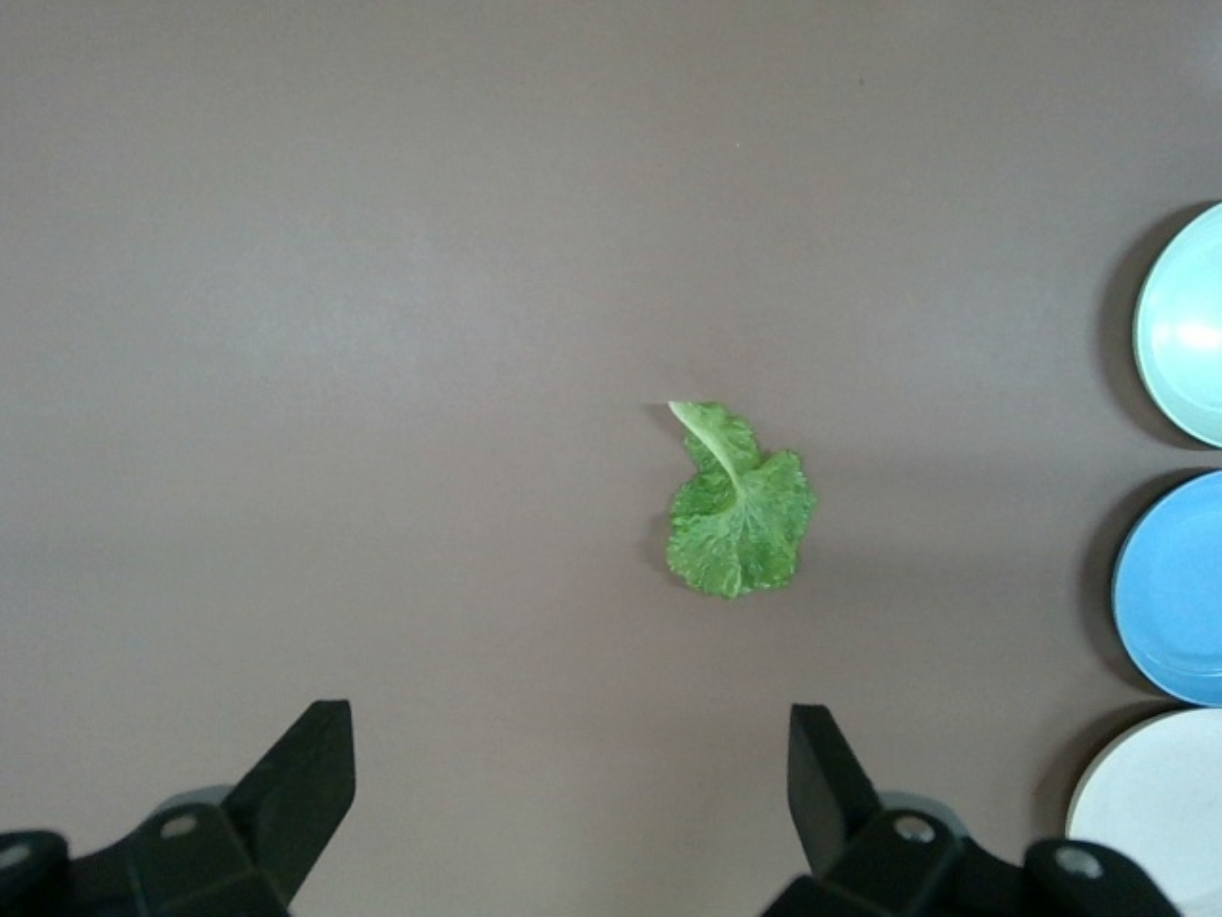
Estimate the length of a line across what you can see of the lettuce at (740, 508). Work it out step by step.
Physical size ≈ 13.9 cm
Edges: (739, 595), (743, 419)
Size in the image = √((743 - 739)² + (595 - 419)²) = 176 px
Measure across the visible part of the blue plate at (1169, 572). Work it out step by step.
Physical size ≈ 15.9 cm
Edges: (1167, 495), (1167, 690)
Size in the image = 690 - 495 = 195 px
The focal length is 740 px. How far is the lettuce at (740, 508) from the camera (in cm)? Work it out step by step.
Distance from the camera = focal length × physical size / size in the image = 740 × 13.9 / 176 = 58.4 cm
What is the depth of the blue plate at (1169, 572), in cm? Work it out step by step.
Distance from the camera = focal length × physical size / size in the image = 740 × 15.9 / 195 = 60.3 cm
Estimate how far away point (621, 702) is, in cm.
61.9
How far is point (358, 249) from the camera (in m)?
0.576
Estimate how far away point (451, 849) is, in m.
0.632
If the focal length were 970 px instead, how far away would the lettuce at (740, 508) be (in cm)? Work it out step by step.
Distance from the camera = focal length × physical size / size in the image = 970 × 13.9 / 176 = 76.6 cm
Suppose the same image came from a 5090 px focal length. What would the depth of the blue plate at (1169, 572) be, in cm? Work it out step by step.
Distance from the camera = focal length × physical size / size in the image = 5090 × 15.9 / 195 = 415.0 cm
